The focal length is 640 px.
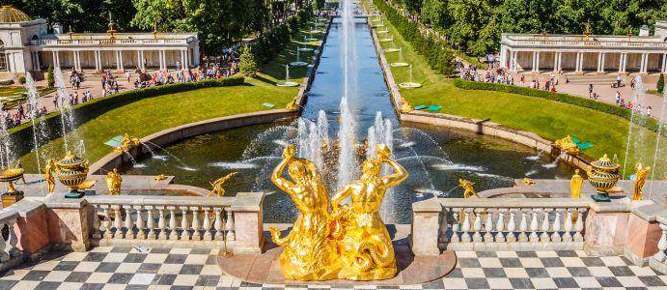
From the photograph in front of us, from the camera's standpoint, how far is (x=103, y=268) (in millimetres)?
16301

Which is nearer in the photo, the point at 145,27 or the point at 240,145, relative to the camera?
the point at 240,145

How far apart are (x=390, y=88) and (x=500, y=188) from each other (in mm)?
40827

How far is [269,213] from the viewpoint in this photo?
32386mm

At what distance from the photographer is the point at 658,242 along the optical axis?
1575 centimetres

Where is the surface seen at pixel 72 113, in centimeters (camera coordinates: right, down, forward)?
(-2005, -242, 4973)

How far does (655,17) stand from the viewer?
7689 cm

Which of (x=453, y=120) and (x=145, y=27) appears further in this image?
(x=145, y=27)

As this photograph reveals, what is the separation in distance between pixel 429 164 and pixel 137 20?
1865 inches

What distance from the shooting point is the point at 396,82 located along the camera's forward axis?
247 ft

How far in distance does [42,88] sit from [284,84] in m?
24.5

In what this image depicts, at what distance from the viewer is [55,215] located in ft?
55.5

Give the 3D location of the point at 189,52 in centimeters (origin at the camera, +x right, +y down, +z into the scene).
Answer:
(-1654, -1061, 7405)

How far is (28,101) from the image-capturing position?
5676cm

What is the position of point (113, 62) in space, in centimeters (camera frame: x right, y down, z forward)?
(-2649, -994, 7763)

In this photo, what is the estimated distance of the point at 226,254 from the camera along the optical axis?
16.6m

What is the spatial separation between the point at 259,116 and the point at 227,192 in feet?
68.8

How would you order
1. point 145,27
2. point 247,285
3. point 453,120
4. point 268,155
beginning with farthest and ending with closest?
1. point 145,27
2. point 453,120
3. point 268,155
4. point 247,285

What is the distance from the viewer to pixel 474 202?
55.4 ft

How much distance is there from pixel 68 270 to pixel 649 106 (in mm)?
47581

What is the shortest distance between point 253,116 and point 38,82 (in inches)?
1121

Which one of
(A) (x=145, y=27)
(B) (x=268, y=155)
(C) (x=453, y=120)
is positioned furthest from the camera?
(A) (x=145, y=27)

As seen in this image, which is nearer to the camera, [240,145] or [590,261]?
[590,261]
